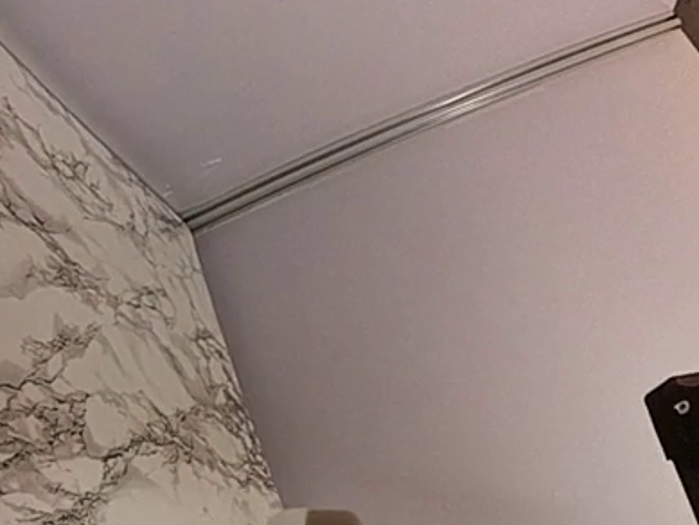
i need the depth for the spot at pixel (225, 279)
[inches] ~37.0 inches
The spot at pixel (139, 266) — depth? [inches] ~25.7 inches
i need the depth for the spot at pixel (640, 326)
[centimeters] ~80.2 centimeters
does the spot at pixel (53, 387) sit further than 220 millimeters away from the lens Yes
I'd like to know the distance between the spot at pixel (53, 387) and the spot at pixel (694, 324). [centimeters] ~81.7 centimeters
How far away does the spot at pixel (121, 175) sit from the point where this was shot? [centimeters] ~71.1 centimeters
